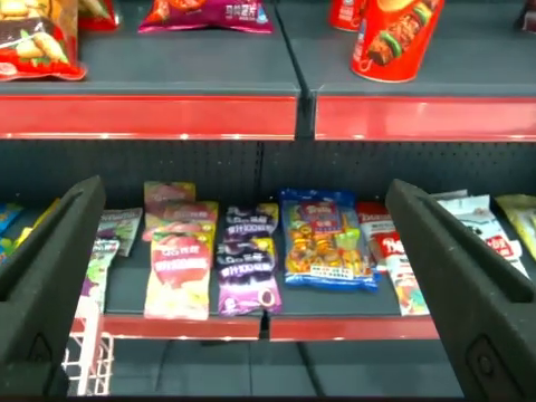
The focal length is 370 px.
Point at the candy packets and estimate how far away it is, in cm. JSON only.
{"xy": [243, 262], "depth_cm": 68.1}
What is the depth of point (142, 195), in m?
0.810
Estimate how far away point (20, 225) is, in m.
0.767
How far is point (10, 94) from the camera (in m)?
0.343
